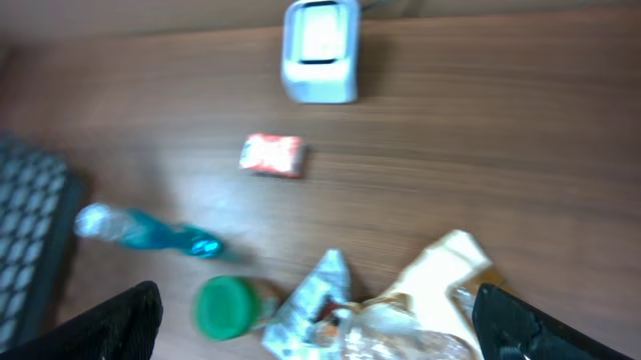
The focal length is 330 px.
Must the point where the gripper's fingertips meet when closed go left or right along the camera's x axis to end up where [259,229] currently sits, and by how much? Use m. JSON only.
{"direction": "left", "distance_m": 0.079}

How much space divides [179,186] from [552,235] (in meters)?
0.50

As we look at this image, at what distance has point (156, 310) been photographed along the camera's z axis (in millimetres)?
93

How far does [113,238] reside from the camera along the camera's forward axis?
0.32 metres

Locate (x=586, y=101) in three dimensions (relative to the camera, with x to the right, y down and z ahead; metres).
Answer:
(0.328, -0.095, 0.392)

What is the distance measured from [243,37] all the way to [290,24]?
16.5cm

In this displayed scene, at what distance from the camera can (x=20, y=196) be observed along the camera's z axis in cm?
45.2

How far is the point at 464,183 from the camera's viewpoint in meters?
0.40

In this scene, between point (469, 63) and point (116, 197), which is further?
point (116, 197)

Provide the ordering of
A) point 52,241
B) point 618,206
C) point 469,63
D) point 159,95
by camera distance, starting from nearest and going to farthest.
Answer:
point 618,206
point 469,63
point 52,241
point 159,95

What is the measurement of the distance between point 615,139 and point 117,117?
0.75 meters

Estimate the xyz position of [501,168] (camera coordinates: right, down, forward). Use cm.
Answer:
(22.3, -1.3, 39.2)

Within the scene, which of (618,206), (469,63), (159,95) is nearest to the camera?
(618,206)

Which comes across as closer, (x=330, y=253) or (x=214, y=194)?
(x=330, y=253)

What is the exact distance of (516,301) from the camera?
7.8cm

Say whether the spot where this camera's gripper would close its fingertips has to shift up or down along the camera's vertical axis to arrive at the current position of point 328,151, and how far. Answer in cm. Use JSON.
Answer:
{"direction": "up", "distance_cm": 7.4}

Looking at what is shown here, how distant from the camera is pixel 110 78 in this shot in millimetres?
631

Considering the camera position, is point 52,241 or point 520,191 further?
point 52,241

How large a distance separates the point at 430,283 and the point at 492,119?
22.5cm

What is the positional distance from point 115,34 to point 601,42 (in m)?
0.83

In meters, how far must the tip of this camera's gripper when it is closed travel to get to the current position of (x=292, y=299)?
0.32

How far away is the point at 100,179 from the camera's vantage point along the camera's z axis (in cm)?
55.2

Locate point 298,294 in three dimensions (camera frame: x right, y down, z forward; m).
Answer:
(-0.022, 0.138, 0.387)

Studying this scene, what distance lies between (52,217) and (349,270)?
46.3cm

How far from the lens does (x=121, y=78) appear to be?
2.042ft

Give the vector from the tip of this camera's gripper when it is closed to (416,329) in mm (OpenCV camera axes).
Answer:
(104, 123, 244)

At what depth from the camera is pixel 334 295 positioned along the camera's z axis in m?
0.36
